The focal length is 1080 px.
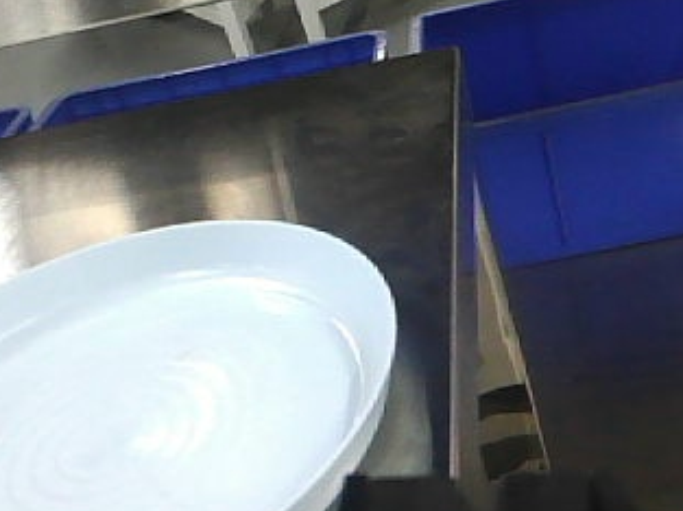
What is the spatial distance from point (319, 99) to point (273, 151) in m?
0.049

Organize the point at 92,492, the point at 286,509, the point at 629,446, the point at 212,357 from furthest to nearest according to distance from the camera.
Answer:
the point at 629,446
the point at 212,357
the point at 92,492
the point at 286,509

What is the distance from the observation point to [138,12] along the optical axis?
550 millimetres

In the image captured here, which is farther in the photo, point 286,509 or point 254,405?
point 254,405

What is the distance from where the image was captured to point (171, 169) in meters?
0.508

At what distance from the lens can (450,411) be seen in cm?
30.8

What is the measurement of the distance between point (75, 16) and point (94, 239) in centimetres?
14.1

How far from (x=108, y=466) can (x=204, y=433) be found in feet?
0.093

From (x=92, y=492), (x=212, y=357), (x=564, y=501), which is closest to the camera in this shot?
(x=564, y=501)

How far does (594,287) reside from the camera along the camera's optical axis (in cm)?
111.7

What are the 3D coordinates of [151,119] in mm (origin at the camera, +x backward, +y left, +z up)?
(-568, 95, 69)

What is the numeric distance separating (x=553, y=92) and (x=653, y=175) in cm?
26.6

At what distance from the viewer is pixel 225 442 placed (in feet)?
1.042

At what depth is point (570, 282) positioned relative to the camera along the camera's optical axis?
1141mm

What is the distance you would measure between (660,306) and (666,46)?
0.400 metres

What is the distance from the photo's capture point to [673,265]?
43.47 inches

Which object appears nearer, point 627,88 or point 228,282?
point 228,282

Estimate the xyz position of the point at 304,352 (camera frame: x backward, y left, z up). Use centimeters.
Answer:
(-33.9, 1.1, -3.0)

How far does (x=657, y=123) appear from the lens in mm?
1050

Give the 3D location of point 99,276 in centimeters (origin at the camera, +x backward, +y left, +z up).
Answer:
(-39.9, 8.5, -0.7)

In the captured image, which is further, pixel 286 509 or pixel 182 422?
pixel 182 422

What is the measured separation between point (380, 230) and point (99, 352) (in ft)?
0.355

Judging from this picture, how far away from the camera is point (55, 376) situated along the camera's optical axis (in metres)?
0.370
